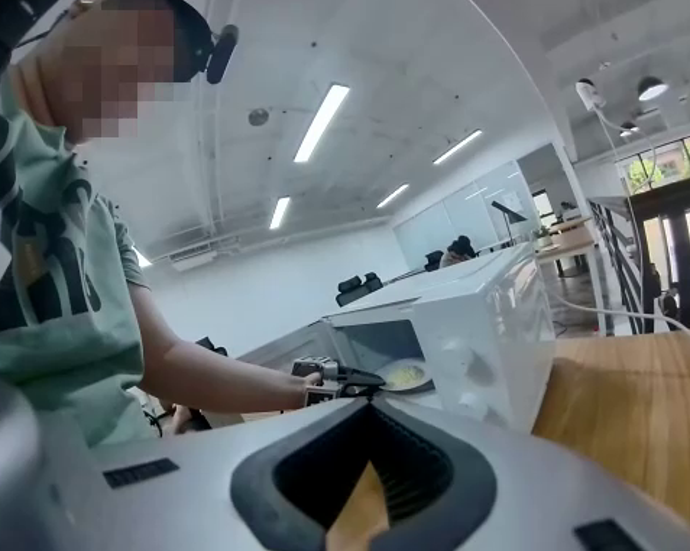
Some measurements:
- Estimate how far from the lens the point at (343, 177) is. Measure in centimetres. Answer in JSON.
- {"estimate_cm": 530}
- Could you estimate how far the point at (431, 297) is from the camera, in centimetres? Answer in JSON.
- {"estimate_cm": 25}
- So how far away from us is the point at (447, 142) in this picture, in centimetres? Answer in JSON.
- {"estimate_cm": 481}
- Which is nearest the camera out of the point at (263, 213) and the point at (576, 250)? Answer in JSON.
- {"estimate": "point at (576, 250)"}
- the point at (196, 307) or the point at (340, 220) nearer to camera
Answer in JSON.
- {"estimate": "point at (196, 307)"}
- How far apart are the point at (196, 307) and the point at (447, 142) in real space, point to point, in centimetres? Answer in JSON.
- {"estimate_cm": 727}
